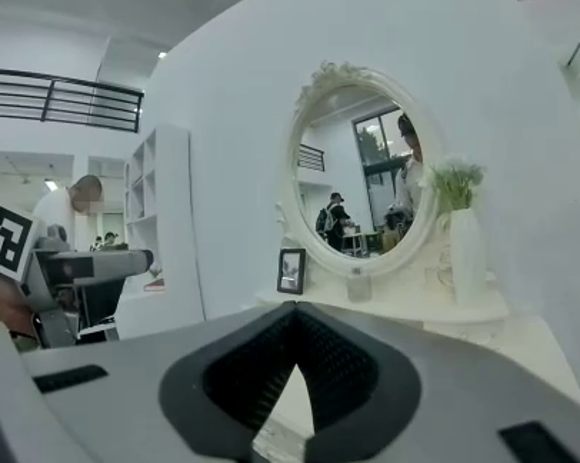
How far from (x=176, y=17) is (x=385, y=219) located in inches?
211.69

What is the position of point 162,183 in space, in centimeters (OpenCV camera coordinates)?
(-88.7, -30.9, 134.6)

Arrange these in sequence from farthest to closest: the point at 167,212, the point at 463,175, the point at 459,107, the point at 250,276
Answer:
the point at 167,212
the point at 250,276
the point at 459,107
the point at 463,175

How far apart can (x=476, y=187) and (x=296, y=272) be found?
0.587 metres

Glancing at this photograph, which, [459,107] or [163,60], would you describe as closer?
[459,107]

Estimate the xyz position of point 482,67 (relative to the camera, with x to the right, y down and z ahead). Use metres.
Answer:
(0.528, -0.427, 0.358)

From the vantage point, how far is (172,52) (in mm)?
1985

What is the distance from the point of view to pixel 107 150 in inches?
105.13

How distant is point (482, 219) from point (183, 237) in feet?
5.237

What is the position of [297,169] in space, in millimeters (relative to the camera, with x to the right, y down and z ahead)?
(30, -242, 816)

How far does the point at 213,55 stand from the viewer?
4.106 feet

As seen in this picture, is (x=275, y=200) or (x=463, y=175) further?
(x=275, y=200)

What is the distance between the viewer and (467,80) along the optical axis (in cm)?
39.2

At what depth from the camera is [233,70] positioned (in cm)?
107.0

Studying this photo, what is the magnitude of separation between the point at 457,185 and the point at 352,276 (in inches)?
13.96

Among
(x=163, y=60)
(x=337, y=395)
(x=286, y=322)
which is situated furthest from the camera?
(x=163, y=60)

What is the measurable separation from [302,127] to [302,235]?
0.409 metres

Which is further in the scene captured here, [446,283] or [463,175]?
[446,283]

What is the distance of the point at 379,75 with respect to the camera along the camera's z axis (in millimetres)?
513

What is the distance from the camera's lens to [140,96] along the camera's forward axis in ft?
10.065

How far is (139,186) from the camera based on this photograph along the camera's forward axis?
163.6 centimetres

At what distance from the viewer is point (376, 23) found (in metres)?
0.510

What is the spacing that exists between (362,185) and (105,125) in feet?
13.862
